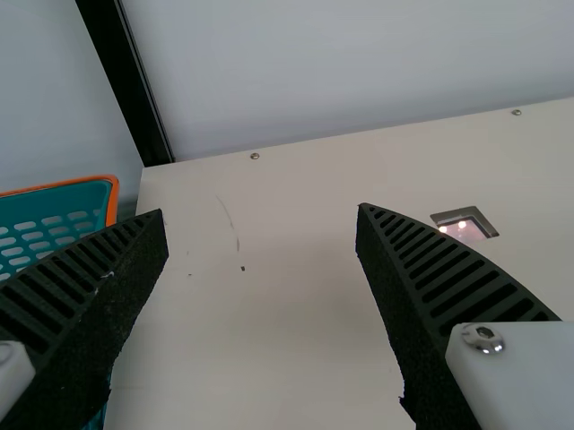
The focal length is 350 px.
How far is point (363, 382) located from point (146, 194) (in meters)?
0.340

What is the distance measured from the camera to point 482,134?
1.651 feet

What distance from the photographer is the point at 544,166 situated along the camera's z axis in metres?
0.454

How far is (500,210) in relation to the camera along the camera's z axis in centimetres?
40.8

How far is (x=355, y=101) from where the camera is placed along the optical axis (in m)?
0.535

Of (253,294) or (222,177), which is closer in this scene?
(253,294)

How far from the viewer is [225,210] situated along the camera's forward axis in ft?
1.412

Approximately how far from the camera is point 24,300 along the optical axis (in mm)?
81

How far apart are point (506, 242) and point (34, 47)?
1.925 ft

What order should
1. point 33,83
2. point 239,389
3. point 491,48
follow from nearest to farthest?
point 239,389
point 33,83
point 491,48

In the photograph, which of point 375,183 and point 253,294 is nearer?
point 253,294

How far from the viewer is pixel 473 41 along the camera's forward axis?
506mm

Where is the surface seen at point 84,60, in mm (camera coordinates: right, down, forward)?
(-251, -185, 429)

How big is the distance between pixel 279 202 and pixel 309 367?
7.91 inches

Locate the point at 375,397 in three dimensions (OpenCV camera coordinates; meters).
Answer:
(0.072, 0.154, 0.283)

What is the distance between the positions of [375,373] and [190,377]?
159mm

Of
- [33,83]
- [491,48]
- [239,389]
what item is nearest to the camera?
[239,389]

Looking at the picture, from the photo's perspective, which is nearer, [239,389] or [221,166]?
[239,389]

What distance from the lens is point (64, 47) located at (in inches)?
16.40

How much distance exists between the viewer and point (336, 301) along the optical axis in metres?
0.342

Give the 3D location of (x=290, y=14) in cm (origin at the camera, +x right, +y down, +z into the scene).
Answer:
(0.4, -24.8, 44.3)

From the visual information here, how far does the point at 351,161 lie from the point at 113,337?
42.0 cm

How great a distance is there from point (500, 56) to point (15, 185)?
2.498 feet
